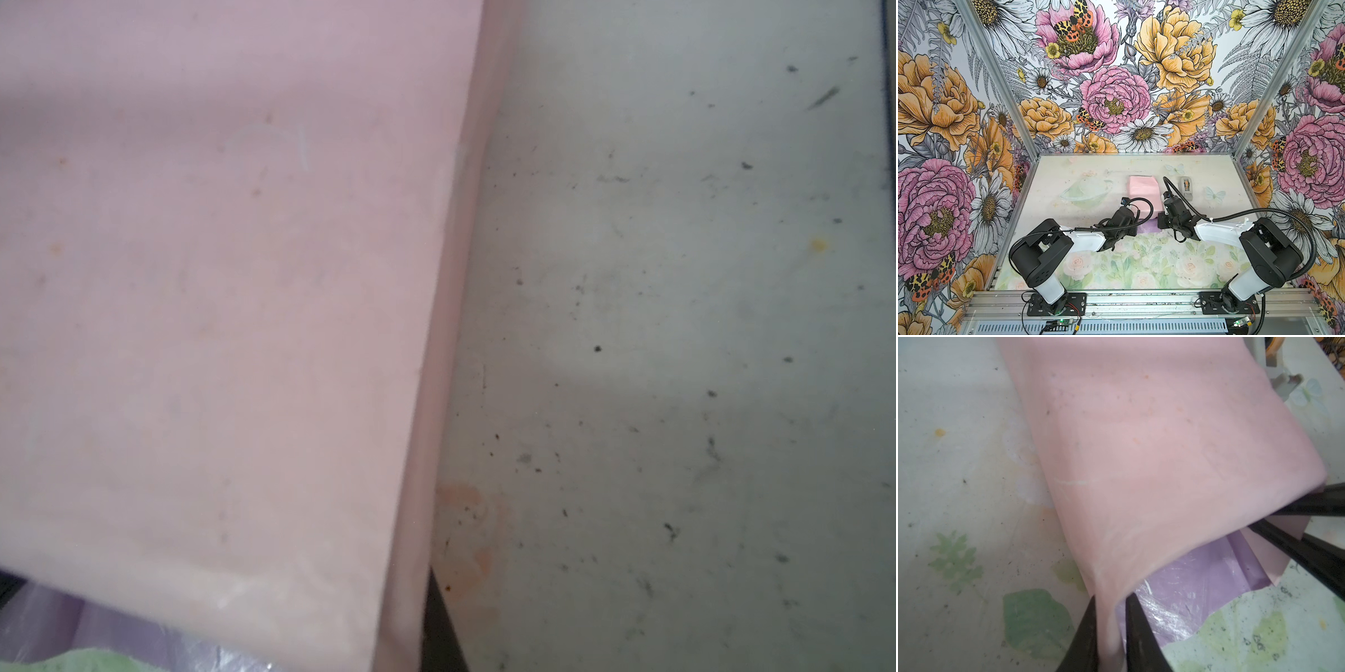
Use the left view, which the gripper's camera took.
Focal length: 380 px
Give me the depth of pixel x=286, y=59. Answer in cm. No need to be exact.
Answer: 7cm.
Give me the depth of the tabletop at x=691, y=349. Answer in cm. No need to be exact.
Answer: 13cm.
Give me the depth of pixel x=44, y=234. Answer in cm. No need to be exact.
Answer: 7cm.
Give me the depth of pixel x=9, y=416. Answer in cm. No need to be exact.
Answer: 6cm.
Give me the depth of pixel x=182, y=152. Answer in cm. No need to be exact.
Answer: 7cm.
Give me the depth of pixel x=94, y=285. Answer in cm. No need to be exact.
Answer: 6cm.
